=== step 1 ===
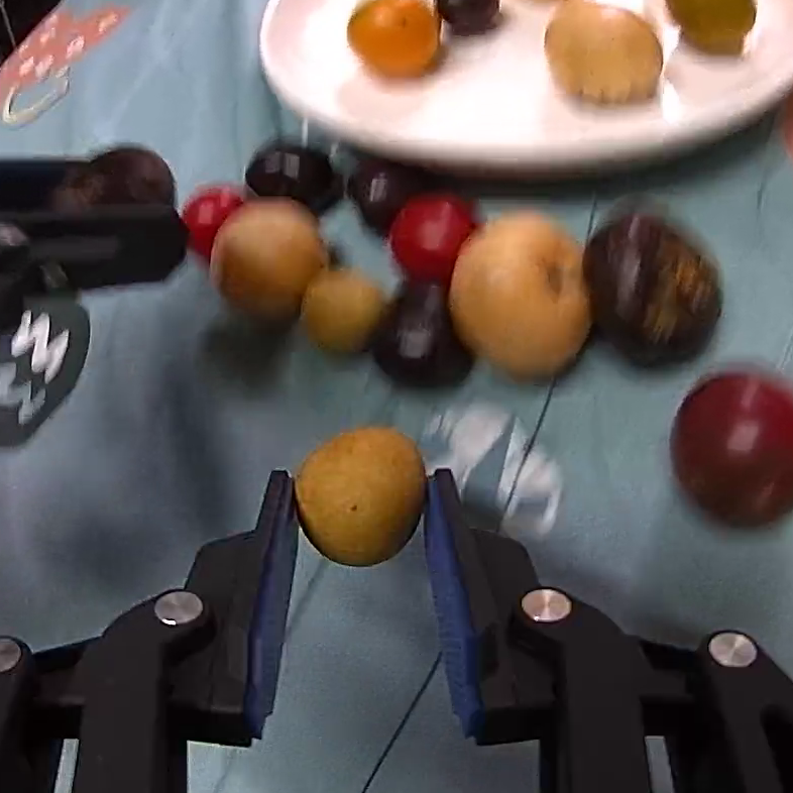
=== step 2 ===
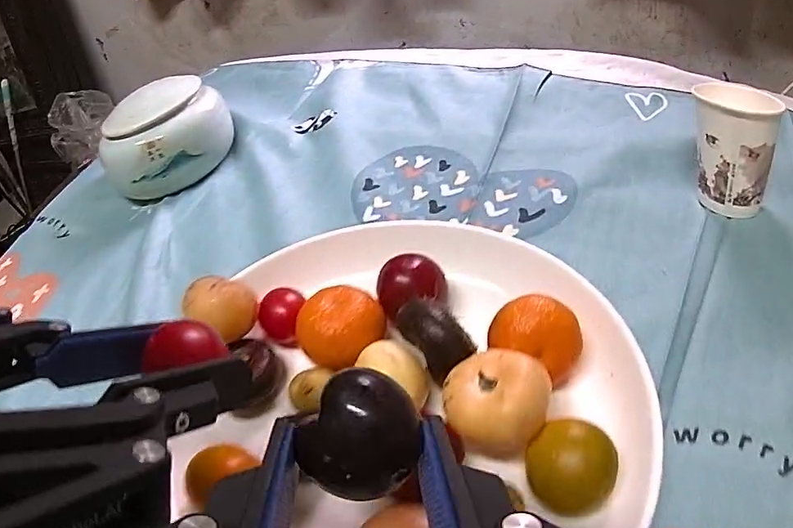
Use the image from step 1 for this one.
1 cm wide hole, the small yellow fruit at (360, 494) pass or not nope
